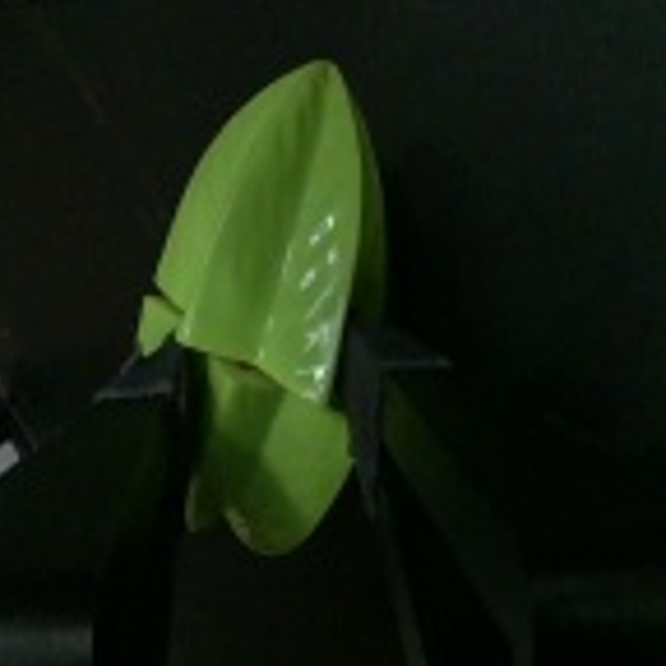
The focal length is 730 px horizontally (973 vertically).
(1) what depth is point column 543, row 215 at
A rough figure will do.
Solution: Approx. 18 cm.
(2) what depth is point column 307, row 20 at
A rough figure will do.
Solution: Approx. 20 cm.
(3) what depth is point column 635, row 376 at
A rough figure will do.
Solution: Approx. 18 cm.
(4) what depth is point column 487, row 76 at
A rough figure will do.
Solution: Approx. 18 cm.
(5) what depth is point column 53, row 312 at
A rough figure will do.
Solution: Approx. 27 cm.
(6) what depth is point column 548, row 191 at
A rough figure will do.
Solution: Approx. 18 cm.
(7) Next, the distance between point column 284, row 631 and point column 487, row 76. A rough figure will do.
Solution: Approx. 16 cm.
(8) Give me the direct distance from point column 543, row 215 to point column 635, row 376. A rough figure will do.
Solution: Approx. 4 cm.
